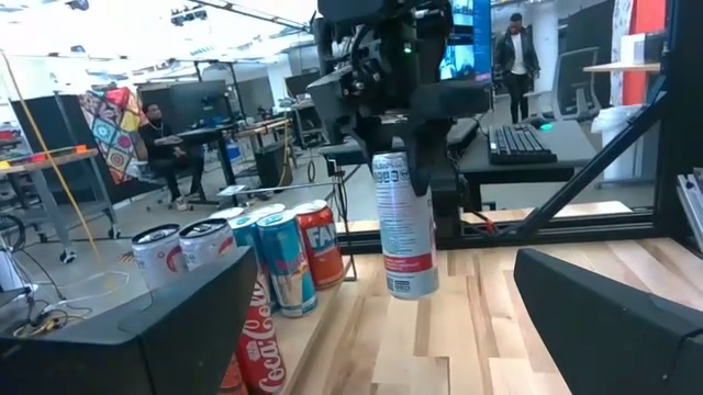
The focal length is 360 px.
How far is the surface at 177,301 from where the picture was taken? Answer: roughly 7.0 cm
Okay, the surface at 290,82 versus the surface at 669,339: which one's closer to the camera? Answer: the surface at 669,339
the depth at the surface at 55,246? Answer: roughly 380.2 cm
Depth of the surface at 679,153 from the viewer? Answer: roughly 54.5 cm
